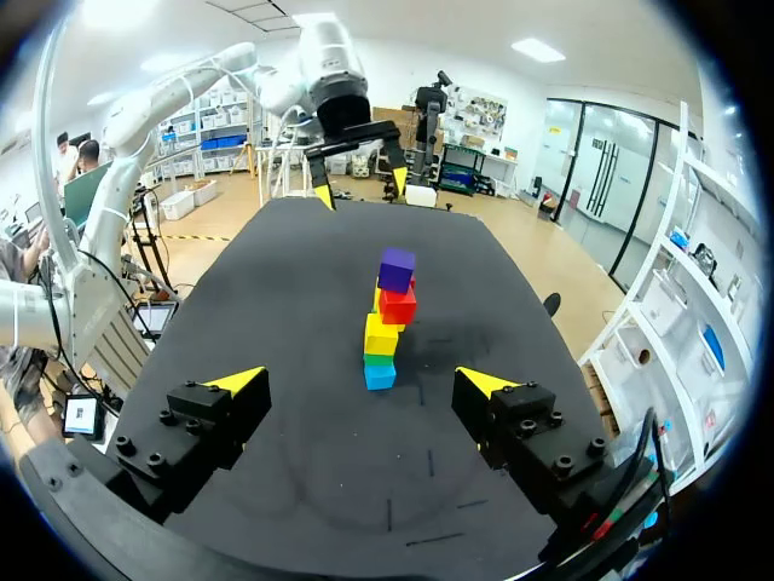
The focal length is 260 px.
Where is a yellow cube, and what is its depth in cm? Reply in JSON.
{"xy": [380, 335], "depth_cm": 24.3}
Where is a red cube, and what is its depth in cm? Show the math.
Location: (396, 308)
Endpoints: (380, 305), (416, 305)
Size in pixels = 416 - 380 = 36 px
Physical size ≈ 3.5 cm
Depth = focal length * physical size / size in pixels = 260 * 3.5 / 36 = 25.3 cm
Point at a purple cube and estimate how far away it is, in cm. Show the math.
Location: (399, 263)
Endpoints: (391, 291), (401, 250)
Size in pixels = sqrt((401 - 391)^2 + (291 - 250)^2) = 42 px
Physical size ≈ 4.1 cm
Depth = focal length * physical size / size in pixels = 260 * 4.1 / 42 = 25.4 cm
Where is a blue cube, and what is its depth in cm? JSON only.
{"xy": [380, 375], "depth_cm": 27.0}
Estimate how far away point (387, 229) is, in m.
0.63
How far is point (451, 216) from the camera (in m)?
0.77
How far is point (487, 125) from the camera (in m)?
3.53
